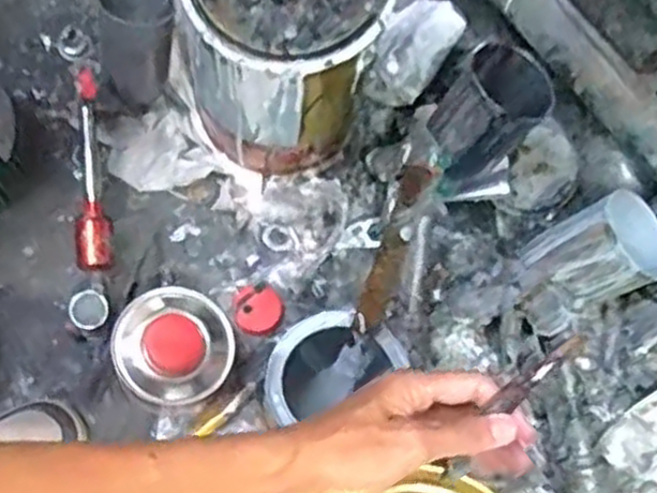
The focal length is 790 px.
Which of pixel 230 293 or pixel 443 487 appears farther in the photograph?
pixel 230 293

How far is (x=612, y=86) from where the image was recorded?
0.70 meters

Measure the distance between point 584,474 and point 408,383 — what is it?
11.01 inches

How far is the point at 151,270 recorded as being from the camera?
2.460 feet

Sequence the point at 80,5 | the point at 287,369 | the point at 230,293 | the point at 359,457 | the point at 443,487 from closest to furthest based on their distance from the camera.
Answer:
the point at 359,457 → the point at 443,487 → the point at 287,369 → the point at 230,293 → the point at 80,5

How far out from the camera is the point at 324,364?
0.60 m

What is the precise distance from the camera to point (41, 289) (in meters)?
0.74

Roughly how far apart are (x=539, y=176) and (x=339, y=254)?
21.0cm

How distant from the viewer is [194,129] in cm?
80.4

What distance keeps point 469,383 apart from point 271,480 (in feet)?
0.46

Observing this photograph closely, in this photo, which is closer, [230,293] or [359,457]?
[359,457]

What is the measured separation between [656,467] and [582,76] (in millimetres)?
349

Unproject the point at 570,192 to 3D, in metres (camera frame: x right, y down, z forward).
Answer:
(0.232, -0.048, 0.795)

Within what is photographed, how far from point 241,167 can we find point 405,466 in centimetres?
44.8

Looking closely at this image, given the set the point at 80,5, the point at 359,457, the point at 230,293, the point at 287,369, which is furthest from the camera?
the point at 80,5

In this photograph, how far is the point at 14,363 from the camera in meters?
0.71

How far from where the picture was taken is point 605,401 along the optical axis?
0.74 m

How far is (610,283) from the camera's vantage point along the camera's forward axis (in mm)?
663

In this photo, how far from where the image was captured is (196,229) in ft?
2.56

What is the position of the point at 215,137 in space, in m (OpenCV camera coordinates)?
(-0.114, -0.105, 0.809)

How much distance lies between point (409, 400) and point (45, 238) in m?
0.44

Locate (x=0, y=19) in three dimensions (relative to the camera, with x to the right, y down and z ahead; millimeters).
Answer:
(-342, -231, 847)
